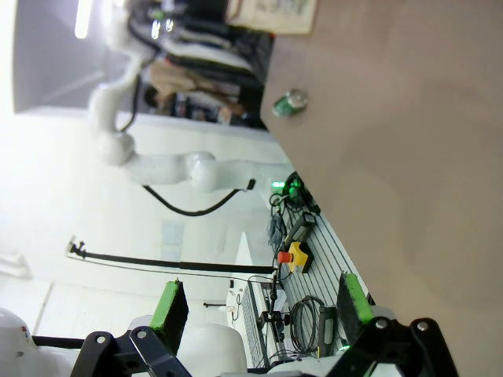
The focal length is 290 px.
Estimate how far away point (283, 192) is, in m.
1.05
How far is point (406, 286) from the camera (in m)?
0.30
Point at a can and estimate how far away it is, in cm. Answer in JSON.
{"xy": [292, 102], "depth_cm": 69.3}
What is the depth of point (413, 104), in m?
0.32
